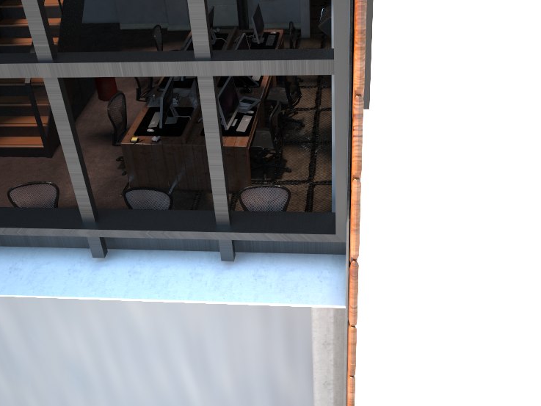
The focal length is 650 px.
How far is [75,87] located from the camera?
476 inches

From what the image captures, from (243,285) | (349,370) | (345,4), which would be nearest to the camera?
(345,4)

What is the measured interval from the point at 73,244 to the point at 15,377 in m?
1.59

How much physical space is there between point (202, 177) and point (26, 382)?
196 inches

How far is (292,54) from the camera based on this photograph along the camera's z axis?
7.90 feet

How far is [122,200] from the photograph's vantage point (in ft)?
29.6

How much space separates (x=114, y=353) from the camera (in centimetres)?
403

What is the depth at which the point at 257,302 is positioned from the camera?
2.84 m

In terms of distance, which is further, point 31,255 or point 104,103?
point 104,103

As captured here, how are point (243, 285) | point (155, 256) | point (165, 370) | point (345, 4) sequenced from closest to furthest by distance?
point (345, 4) < point (243, 285) < point (155, 256) < point (165, 370)

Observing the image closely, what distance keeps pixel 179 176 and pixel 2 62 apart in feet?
21.4

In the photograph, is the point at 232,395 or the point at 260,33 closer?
the point at 232,395

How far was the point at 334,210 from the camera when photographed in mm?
3218

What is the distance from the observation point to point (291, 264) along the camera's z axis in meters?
3.02

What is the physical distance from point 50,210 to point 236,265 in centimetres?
92

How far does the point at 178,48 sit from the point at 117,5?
2.01 metres

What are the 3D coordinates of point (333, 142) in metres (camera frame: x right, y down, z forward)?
(0.29, -0.28, 2.99)

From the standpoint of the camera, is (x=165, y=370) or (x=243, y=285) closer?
(x=243, y=285)

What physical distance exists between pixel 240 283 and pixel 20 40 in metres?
9.06

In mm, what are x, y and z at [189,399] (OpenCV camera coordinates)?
(-522, 1269, 4228)

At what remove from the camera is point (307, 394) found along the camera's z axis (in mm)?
4074

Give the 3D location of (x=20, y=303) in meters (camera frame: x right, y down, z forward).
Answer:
(-1.48, 0.59, 3.85)

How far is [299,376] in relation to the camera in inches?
157
